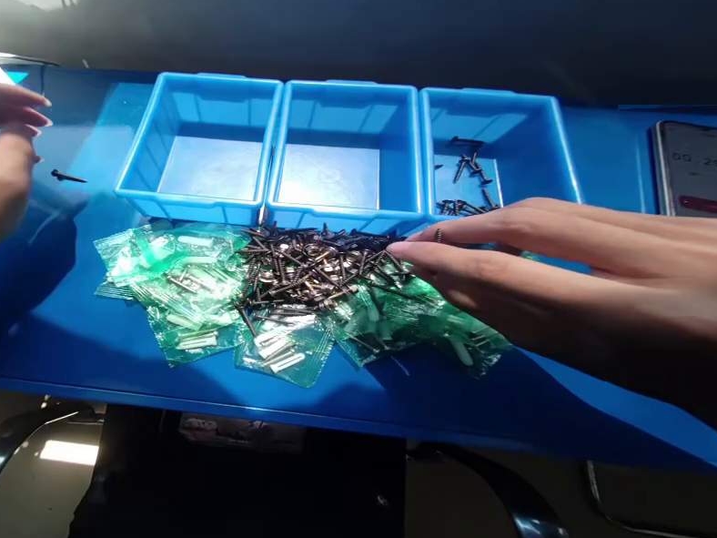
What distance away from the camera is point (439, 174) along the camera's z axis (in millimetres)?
281

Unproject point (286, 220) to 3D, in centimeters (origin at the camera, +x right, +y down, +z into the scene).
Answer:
(-5.4, -5.0, 21.8)

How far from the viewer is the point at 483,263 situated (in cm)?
13.3

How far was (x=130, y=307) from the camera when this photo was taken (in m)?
0.164

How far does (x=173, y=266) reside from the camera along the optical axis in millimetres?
169

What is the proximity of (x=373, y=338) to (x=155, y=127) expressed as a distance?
25.3cm

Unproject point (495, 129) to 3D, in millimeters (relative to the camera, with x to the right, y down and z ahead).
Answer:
(106, -155, 295)

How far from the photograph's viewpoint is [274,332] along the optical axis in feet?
0.625

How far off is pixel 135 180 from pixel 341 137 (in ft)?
0.632

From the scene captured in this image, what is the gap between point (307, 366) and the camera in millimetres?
194

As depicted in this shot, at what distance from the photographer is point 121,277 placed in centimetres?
15.6

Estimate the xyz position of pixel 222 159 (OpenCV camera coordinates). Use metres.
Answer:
(-0.109, -0.123, 0.217)

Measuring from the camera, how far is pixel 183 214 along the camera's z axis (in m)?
0.188

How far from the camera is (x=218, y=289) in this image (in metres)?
0.181
